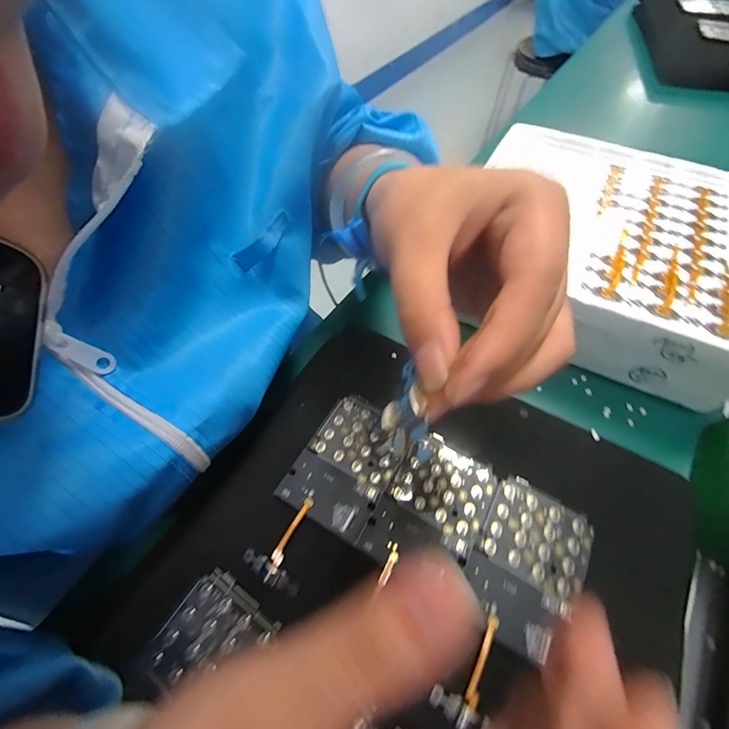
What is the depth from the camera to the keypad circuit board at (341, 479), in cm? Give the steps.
Edge pixels: (380, 411), (310, 518)
Actual span parallel to the image plane ≈ 7.9 cm
Span in pixels = sqrt((380 - 310)^2 + (518 - 411)^2) = 128 px
Focal length ≈ 360 px
Depth = focal length * actual span / span in pixels = 360 * 7.9 / 128 = 22.2 cm
